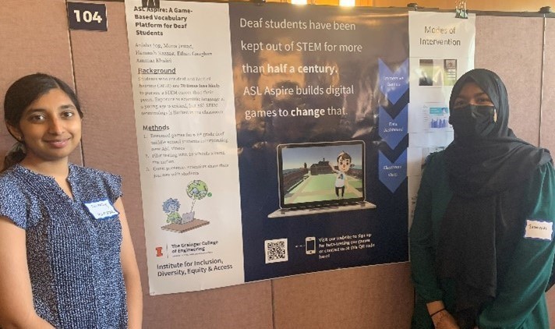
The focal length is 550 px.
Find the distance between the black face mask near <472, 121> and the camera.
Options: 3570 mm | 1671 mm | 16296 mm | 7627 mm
1671 mm
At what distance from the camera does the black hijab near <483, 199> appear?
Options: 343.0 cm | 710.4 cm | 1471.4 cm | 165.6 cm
165.6 cm
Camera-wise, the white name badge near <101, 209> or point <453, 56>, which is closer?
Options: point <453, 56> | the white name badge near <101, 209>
the white name badge near <101, 209>
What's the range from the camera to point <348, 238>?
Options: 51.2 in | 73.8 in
73.8 in
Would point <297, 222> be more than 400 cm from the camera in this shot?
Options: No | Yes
No
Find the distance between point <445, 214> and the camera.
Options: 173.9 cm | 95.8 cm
173.9 cm
